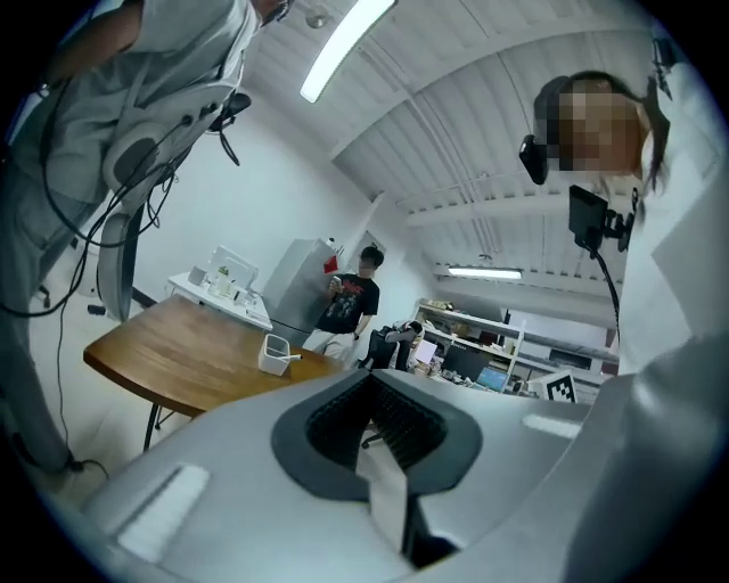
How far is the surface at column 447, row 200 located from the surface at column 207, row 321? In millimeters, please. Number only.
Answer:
2720
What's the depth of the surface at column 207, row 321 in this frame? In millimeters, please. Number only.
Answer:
535
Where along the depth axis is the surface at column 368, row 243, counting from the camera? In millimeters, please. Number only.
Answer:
2373
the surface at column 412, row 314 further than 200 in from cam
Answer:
no
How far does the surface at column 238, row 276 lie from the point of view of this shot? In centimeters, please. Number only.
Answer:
99.9
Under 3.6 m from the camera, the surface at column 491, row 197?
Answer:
yes
